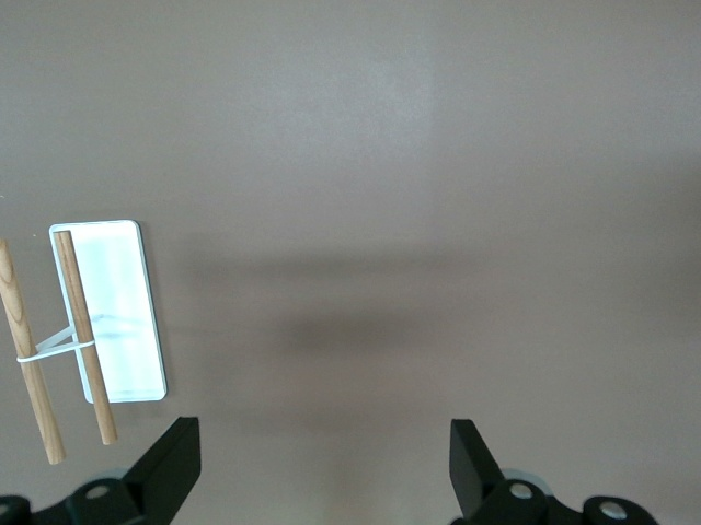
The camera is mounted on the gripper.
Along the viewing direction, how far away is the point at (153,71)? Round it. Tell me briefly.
From the viewpoint of this photo, the point at (153,71) is 47 cm away.

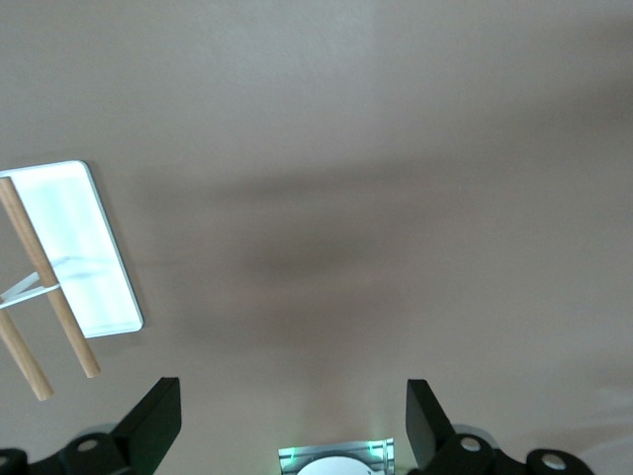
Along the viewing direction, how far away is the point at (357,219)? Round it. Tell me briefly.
From the viewpoint of this photo, the point at (357,219) is 50 cm away.

